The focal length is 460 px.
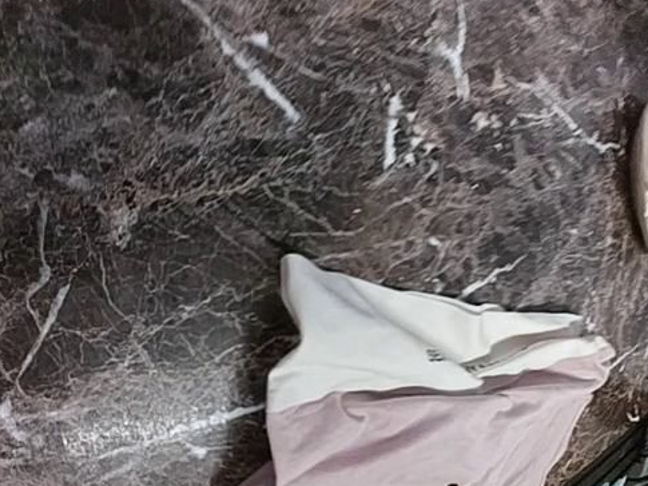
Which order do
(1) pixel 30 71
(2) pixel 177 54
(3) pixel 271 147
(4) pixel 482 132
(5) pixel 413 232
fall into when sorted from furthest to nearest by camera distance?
1. (4) pixel 482 132
2. (5) pixel 413 232
3. (3) pixel 271 147
4. (2) pixel 177 54
5. (1) pixel 30 71

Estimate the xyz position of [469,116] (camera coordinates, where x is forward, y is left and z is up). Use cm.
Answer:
(25.8, -8.6, 7.6)

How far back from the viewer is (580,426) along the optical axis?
37.0 cm

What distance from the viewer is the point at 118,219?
16.9cm

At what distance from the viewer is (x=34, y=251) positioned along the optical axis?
15.3 centimetres

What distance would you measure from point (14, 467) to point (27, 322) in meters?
0.066

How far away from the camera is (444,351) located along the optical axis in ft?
0.854

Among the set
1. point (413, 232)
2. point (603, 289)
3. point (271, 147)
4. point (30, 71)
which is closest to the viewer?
point (30, 71)

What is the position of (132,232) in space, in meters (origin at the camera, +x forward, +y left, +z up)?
(0.172, 0.076, 0.005)

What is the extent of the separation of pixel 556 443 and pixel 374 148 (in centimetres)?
31.3

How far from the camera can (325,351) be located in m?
0.196

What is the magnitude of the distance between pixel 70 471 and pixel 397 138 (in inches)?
8.83

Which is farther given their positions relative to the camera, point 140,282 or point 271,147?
point 271,147

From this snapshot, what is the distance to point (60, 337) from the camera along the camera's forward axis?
0.159m

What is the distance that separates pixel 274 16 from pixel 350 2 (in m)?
0.045

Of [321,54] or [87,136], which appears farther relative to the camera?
[321,54]

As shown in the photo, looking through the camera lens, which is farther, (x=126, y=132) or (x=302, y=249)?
(x=302, y=249)

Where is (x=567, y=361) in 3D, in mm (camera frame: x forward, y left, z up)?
(291, -176, -84)

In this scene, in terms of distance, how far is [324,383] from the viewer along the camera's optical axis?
0.205m

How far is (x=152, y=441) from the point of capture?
179 millimetres

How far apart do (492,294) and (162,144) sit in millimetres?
215

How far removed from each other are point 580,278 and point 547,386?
0.107 metres

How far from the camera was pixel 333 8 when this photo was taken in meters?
0.208
